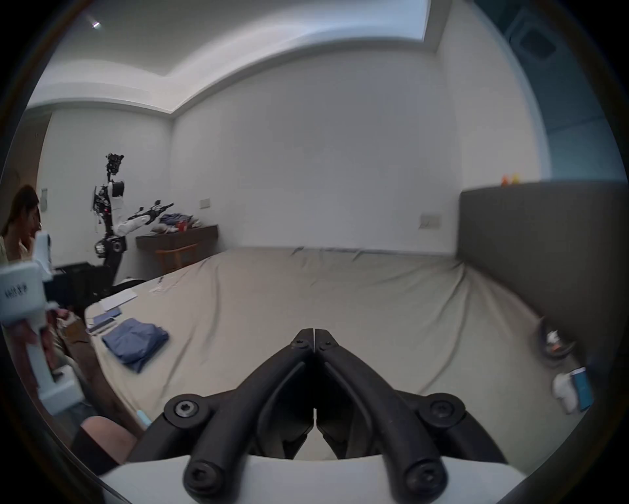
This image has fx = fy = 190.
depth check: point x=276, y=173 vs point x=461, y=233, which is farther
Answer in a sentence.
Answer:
Point x=276, y=173 is further away.
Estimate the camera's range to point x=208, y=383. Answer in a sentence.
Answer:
I'd say 0.297 metres.
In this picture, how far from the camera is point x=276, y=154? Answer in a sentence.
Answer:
The camera is 1.447 metres from point x=276, y=154.
